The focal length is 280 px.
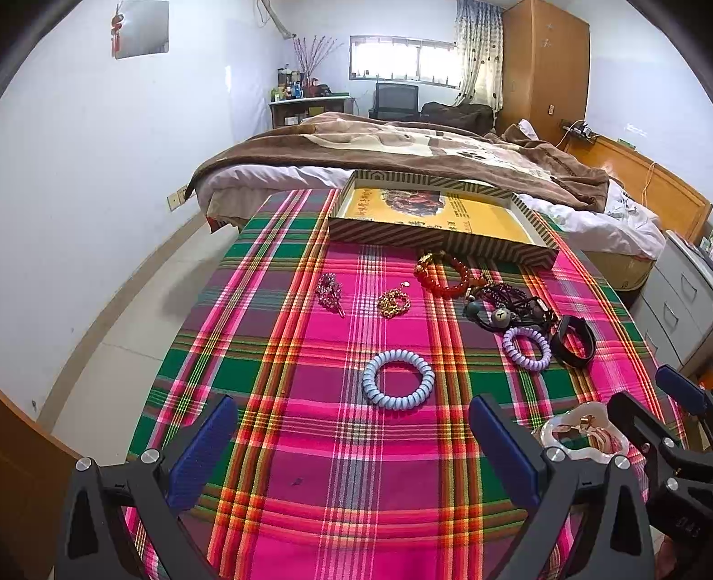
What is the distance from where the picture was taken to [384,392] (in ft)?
0.650

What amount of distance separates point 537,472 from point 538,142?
7.263 feet

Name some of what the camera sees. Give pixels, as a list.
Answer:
- pale blue spiral hair tie [398,379]

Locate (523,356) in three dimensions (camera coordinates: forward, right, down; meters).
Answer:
(0.212, 0.150, 0.056)

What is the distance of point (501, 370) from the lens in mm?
211

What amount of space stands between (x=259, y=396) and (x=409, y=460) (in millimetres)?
120

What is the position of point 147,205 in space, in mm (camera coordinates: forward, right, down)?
(1078, -1057, -460)

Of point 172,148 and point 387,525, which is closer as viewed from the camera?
point 387,525

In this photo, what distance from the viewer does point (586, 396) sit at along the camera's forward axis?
0.592 ft

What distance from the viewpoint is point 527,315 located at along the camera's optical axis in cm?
26.4

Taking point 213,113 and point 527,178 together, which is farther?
point 213,113

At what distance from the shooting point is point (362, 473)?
0.150m

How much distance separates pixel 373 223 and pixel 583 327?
278 mm

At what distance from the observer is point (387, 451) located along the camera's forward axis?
0.162m

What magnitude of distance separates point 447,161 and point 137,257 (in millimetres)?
1462

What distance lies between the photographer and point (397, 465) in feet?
0.505

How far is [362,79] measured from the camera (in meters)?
2.279
